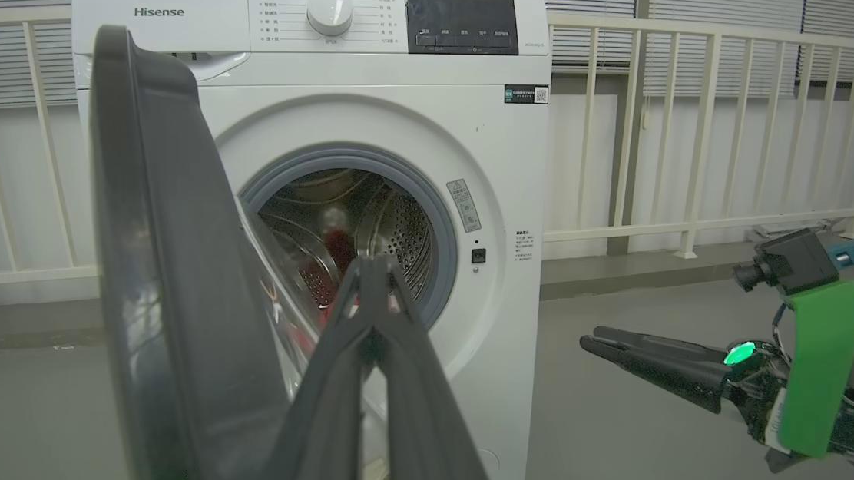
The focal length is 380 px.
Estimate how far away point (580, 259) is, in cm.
150.7
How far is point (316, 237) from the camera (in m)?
0.816
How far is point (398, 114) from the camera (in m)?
0.473
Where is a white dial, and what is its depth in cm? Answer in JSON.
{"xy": [328, 4], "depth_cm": 42.8}
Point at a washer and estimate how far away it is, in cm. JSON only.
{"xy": [372, 77], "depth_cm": 45.4}
